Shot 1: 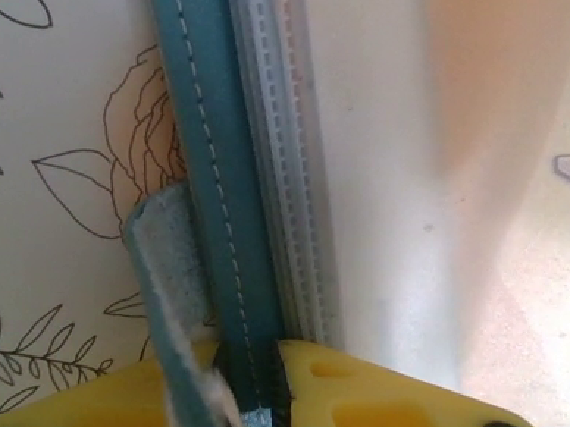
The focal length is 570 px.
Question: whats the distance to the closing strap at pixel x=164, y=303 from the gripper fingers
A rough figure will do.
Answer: 23 mm

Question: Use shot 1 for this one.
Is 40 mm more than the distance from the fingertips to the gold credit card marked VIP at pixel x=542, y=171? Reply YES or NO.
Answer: NO

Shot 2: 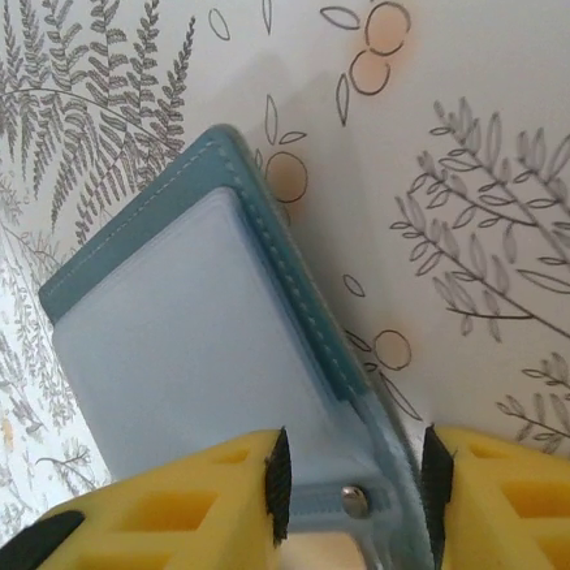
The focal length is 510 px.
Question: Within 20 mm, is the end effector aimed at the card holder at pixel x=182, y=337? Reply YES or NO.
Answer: NO

